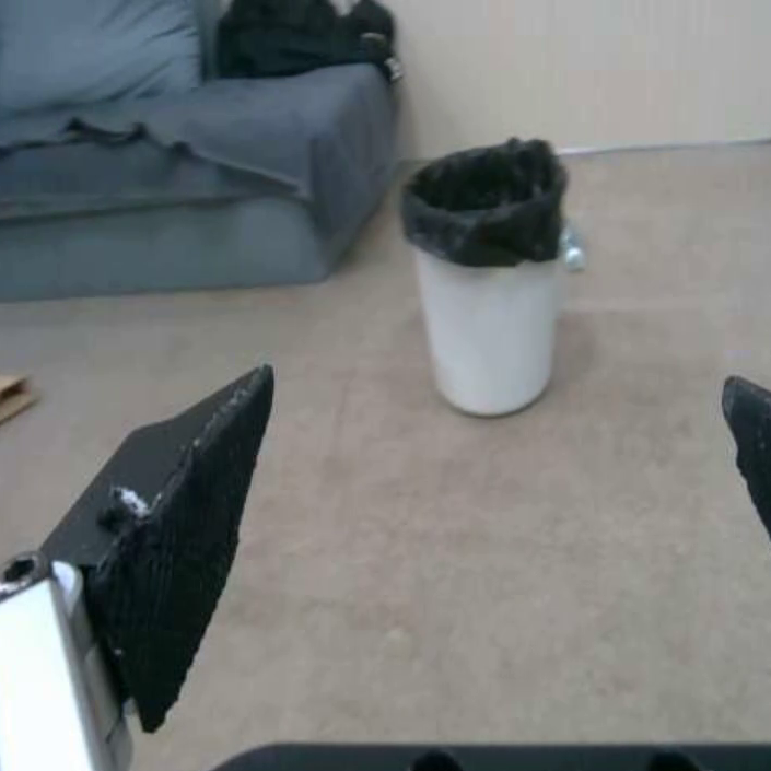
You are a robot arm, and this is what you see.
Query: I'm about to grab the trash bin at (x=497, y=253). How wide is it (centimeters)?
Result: Looks like 20.7 centimeters.
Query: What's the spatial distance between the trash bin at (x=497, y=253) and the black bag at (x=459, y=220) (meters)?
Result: Around 0.058 meters.
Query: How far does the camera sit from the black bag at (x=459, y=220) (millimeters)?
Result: 692 millimeters.
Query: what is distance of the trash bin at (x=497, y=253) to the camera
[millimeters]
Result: I'd estimate 703 millimeters.
